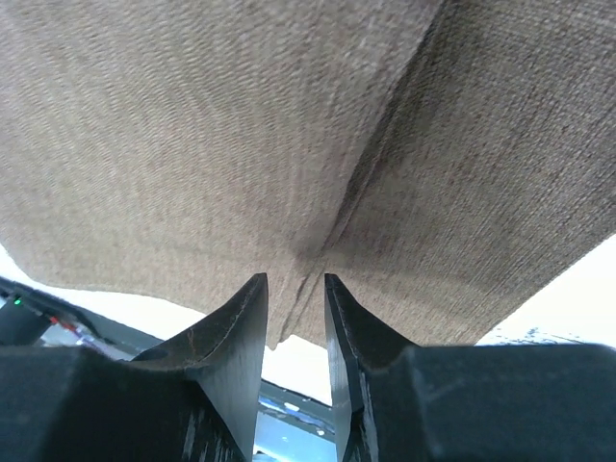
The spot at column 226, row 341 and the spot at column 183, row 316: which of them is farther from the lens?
spot at column 183, row 316

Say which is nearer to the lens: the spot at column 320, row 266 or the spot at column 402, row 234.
spot at column 402, row 234

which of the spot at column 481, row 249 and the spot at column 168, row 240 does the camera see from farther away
spot at column 168, row 240

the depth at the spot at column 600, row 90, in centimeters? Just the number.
7.5

